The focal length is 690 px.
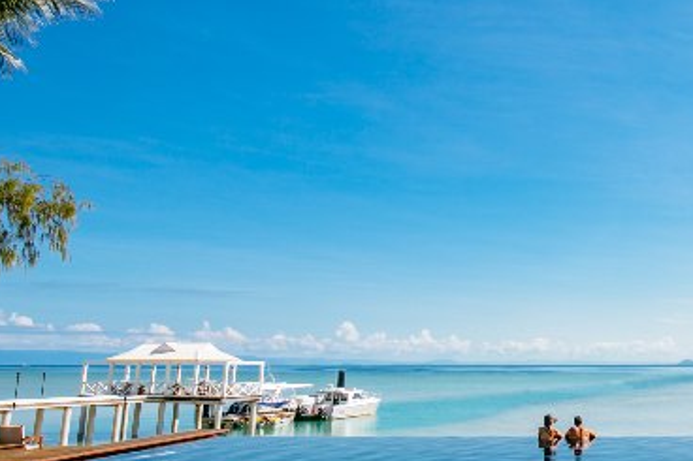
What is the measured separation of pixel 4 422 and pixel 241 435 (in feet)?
54.2

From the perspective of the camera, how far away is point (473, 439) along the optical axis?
4035cm

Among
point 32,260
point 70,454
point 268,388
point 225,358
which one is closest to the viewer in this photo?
point 32,260

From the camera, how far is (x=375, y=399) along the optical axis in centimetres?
6351

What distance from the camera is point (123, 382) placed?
42326 mm

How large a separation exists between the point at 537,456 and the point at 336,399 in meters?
27.2

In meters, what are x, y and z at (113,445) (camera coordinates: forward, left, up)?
(28.78, 8.88, -8.29)

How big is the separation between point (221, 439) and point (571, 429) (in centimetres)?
1916

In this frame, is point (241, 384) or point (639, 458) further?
point (241, 384)

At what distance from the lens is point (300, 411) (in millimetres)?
55427

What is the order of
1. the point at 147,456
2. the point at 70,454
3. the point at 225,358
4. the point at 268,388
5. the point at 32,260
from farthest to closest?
the point at 268,388 → the point at 225,358 → the point at 147,456 → the point at 70,454 → the point at 32,260

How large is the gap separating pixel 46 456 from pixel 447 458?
55.0 feet

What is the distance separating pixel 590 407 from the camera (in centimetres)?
7518

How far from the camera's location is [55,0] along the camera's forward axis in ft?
56.8

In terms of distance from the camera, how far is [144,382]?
4410cm

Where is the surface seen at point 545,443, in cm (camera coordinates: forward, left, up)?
(3456, -1004, -1070)

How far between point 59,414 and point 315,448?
31243 millimetres

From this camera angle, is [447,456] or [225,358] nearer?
[447,456]

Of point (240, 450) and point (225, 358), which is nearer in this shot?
point (240, 450)

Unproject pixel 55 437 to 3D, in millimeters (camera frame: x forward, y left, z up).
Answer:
(45731, 17536, -12587)

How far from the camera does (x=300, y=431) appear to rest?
4929cm

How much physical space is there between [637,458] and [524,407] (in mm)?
45964

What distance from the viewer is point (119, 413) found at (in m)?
39.0
